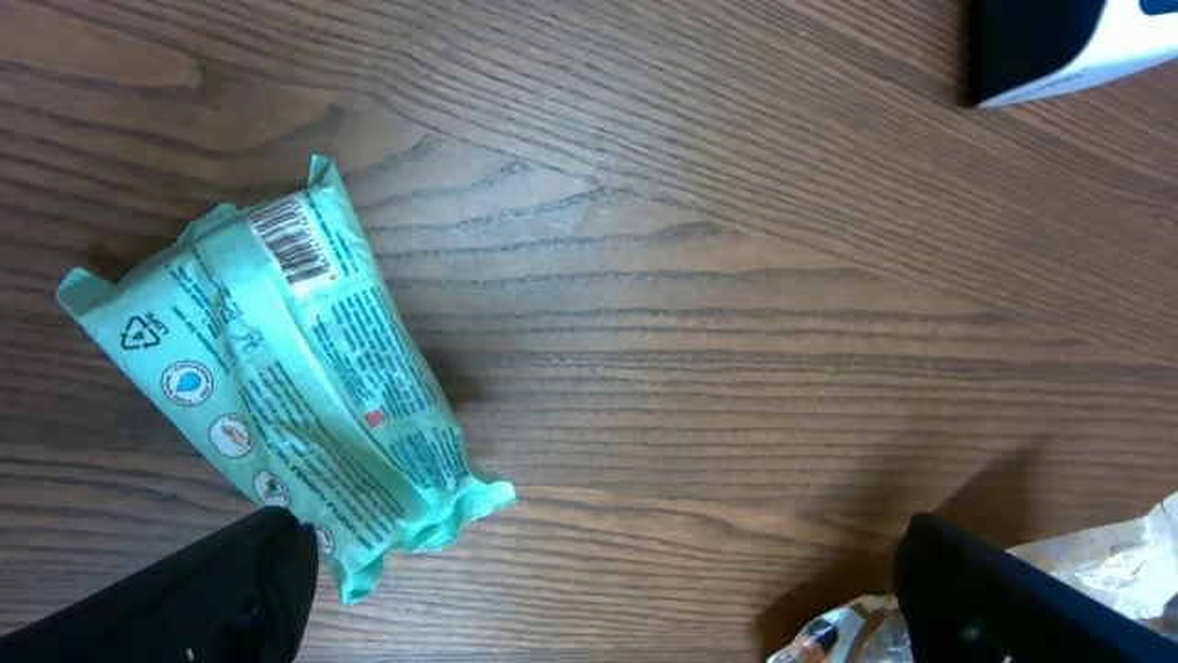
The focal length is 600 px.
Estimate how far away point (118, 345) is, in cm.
16.0
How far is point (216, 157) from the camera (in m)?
0.18
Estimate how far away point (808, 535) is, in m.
0.29
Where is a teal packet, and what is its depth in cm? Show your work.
Location: (247, 325)
Edges: (191, 223), (382, 568)
Size in the image = sqrt((382 - 191)^2 + (568 - 223)^2) = 394 px
Physical size: about 11.8 cm
Depth = focal length * physical size / size in the image = 600 * 11.8 / 394 = 18.0 cm
